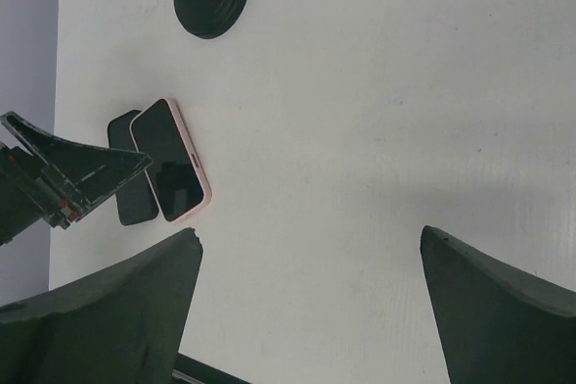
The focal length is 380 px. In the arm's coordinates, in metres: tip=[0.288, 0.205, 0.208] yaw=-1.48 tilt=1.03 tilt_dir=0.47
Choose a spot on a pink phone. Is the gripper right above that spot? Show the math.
Pink phone: at (171, 159)
Spot straight below the gripper: (435, 218)
Error right in the image ≈ -0.313 m
Error up in the image ≈ 0.068 m
Image right, in the arm's axes = (cos(yaw), sin(yaw)) = (cos(-1.48), sin(-1.48)) = (0.091, -0.996)
Image up, in the arm's axes = (-sin(yaw), cos(yaw)) = (0.996, 0.091)
Move = error right × image right + error up × image up = -0.313 × (0.091, -0.996) + 0.068 × (0.996, 0.091) = (0.039, 0.318) m
New position = tip + move = (0.288, 0.205) + (0.039, 0.318) = (0.327, 0.523) m
Length of the move = √(0.039² + 0.318²) = 0.320 m
Lined up (within 0.02 m)? 0.320 ≥ 0.02, so no
